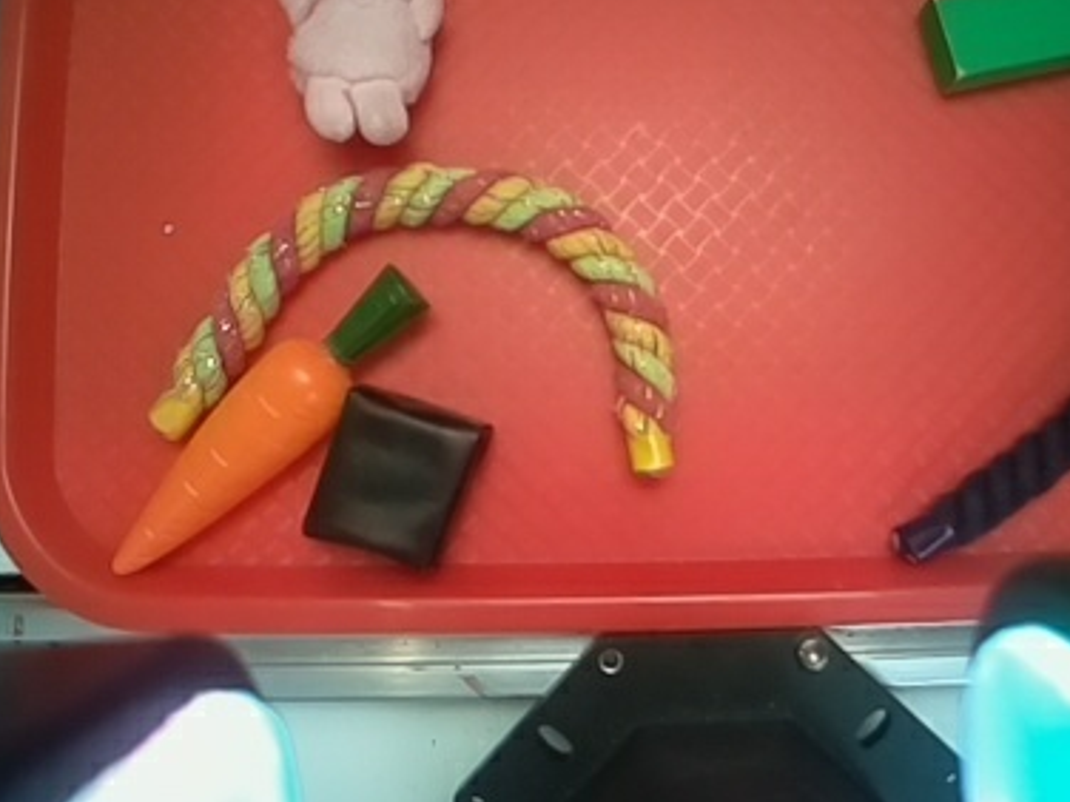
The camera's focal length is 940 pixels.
the black cube physical width = 0.041 meters.
the green block camera range = 0.296 meters.
distance from the toy carrot at column 251, row 433 to the green block at column 1025, row 29 = 0.272 meters.
